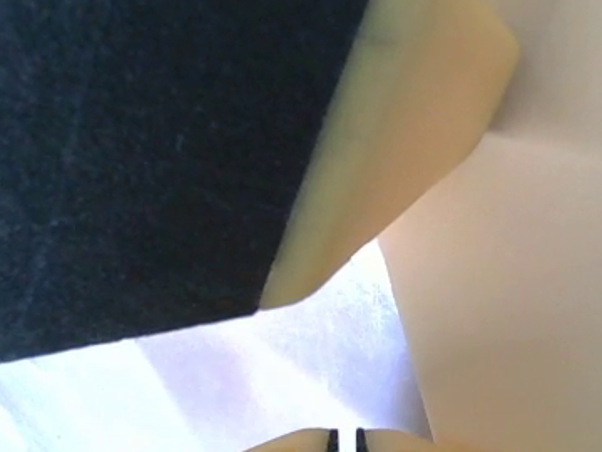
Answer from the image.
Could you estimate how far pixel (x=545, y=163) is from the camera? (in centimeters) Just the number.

8.1

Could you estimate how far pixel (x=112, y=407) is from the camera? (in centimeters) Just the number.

14.0

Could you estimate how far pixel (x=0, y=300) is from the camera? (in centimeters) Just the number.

5.2

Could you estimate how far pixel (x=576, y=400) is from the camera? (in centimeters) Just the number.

8.6

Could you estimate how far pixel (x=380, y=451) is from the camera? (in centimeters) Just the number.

8.1

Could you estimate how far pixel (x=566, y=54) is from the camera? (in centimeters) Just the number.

7.7

